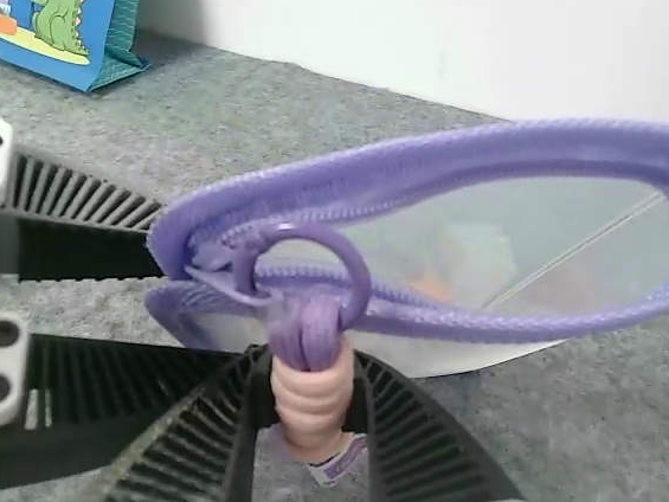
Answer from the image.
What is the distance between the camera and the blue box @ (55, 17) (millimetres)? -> Somewhere near 506 millimetres.
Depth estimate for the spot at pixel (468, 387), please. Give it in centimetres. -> I'd say 29.0 centimetres.
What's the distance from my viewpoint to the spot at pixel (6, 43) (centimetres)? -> Looks like 52.9 centimetres.
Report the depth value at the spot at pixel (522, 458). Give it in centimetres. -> The spot at pixel (522, 458) sits about 26.2 centimetres away.
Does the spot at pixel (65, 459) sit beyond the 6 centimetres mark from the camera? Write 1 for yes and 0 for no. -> 1
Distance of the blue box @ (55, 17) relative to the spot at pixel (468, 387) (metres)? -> Looks like 0.493 metres.
